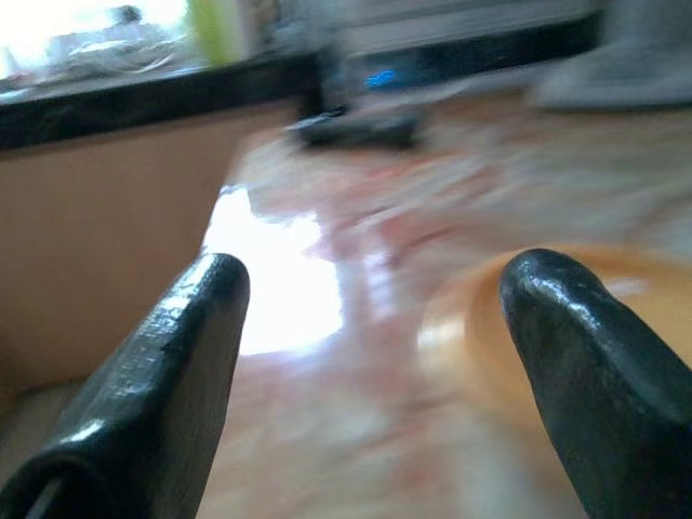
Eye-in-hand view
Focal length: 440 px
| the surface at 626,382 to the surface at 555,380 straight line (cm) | 2 |
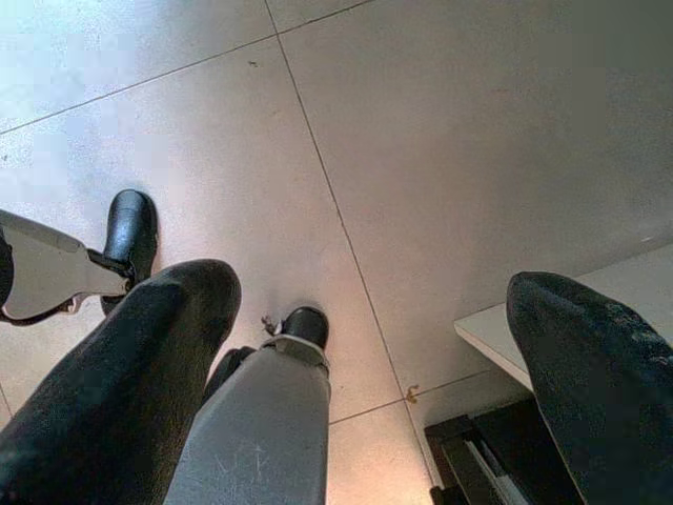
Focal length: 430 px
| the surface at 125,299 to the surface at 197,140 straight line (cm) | 61 |
